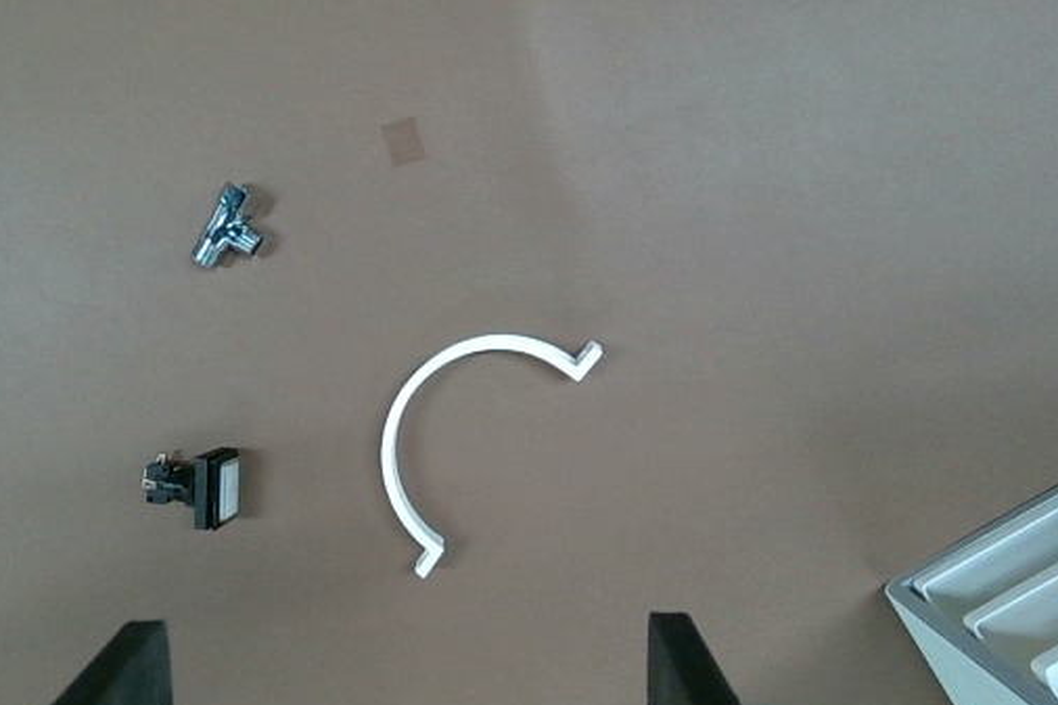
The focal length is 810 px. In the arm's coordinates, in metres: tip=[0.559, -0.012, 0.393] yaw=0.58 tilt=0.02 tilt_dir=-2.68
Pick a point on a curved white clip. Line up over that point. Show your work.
Curved white clip: pixel (576, 369)
Spot straight below the gripper: (460, 368)
Error right in the picture ≈ 0.077 m
Error up in the picture ≈ 0.000 m
Picture right, in the arm's axes = (cos(yaw), sin(yaw)) = (cos(0.58), sin(0.58)) = (0.836, 0.548)
Picture up, in the arm's axes = (-sin(yaw), cos(yaw)) = (-0.548, 0.836)
Move = error right × picture right + error up × picture up = 0.077 × (0.836, 0.548) + 0.000 × (-0.548, 0.836) = (0.064, 0.042) m
Goal = tip + move = (0.559, -0.012) + (0.064, 0.042) = (0.623, 0.030) m
Length of the move = √(0.064² + 0.042²) = 0.077 m
Lined up already (within 0.02 m)? 0.077 ≥ 0.02, so no
